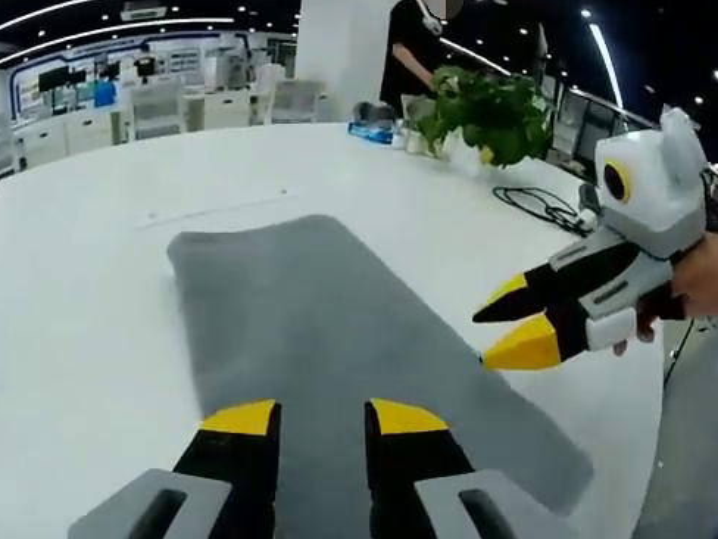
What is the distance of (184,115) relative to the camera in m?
2.125

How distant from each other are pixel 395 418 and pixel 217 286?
0.221 m

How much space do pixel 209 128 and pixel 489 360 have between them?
2.869m

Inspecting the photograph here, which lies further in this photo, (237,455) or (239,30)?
(239,30)

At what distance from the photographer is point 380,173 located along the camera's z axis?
637 millimetres

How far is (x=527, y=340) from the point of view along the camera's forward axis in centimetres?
16.5

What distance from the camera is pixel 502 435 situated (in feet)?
0.596

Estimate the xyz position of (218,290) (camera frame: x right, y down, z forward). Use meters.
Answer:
(-0.125, 0.020, 0.259)

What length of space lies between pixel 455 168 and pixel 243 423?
0.843 metres

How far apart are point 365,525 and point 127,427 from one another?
0.497 ft

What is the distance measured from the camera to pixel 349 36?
2.624 meters

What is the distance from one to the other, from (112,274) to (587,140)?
25.418ft

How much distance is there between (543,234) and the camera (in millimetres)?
518

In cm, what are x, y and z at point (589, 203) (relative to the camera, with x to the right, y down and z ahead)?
(63.6, -17.2, 66.9)

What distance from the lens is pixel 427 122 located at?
73.3 cm

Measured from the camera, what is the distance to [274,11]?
404.6 centimetres

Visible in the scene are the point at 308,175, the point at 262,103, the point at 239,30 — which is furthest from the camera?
the point at 239,30

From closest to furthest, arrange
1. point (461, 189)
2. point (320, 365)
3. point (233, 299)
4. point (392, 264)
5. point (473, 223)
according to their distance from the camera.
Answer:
point (320, 365) → point (233, 299) → point (392, 264) → point (473, 223) → point (461, 189)

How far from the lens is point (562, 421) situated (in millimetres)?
193

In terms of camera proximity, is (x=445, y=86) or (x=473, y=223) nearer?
(x=473, y=223)

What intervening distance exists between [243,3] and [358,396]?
6.456 meters

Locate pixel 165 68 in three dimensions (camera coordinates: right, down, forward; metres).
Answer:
(-3.519, -3.738, 4.056)

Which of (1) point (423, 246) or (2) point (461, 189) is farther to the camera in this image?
(2) point (461, 189)
